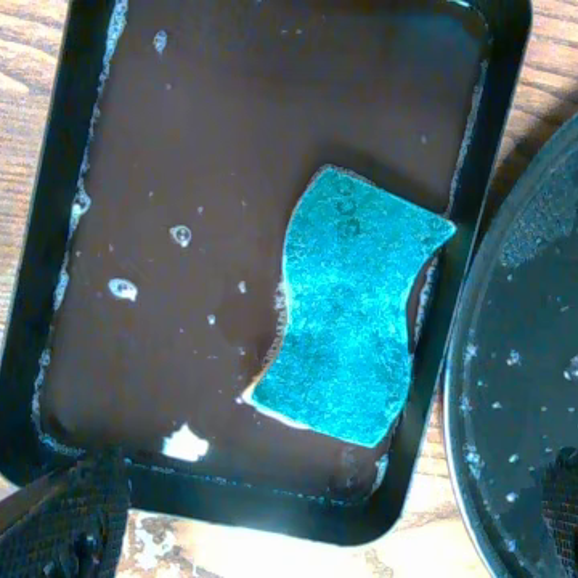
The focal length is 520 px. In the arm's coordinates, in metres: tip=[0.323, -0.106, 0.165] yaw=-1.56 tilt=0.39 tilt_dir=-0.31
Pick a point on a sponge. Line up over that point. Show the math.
Sponge: pixel (363, 238)
Going straight down, the gripper lands at: (294, 336)
Gap right in the picture ≈ 0.031 m
Gap up in the picture ≈ 0.046 m
Picture right, in the arm's axes = (cos(yaw), sin(yaw)) = (cos(-1.56), sin(-1.56)) = (0.011, -1.000)
Picture up, in the arm's axes = (-sin(yaw), cos(yaw)) = (1.000, 0.011)
Move = gap right × picture right + gap up × picture up = 0.031 × (0.011, -1.000) + 0.046 × (1.000, 0.011) = (0.046, -0.030) m
Target = tip + move = (0.323, -0.106) + (0.046, -0.030) = (0.369, -0.136) m
Length of the move = √(0.046² + (-0.030)²) = 0.055 m
Already lined up (within 0.02 m)? 0.055 ≥ 0.02, so no
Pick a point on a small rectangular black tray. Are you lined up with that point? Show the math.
Small rectangular black tray: pixel (278, 87)
Going straight down, the gripper lands at: (294, 336)
Gap right in the picture ≈ -0.007 m
Gap up in the picture ≈ 0.117 m
Picture right, in the arm's axes = (cos(yaw), sin(yaw)) = (cos(-1.56), sin(-1.56)) = (0.011, -1.000)
Picture up, in the arm's axes = (-sin(yaw), cos(yaw)) = (1.000, 0.011)
Move = gap right × picture right + gap up × picture up = -0.007 × (0.011, -1.000) + 0.117 × (1.000, 0.011) = (0.117, 0.008) m
Target = tip + move = (0.323, -0.106) + (0.117, 0.008) = (0.440, -0.098) m
Length of the move = √(0.117² + 0.008²) = 0.117 m
Lined up (within 0.02 m)? 0.117 ≥ 0.02, so no
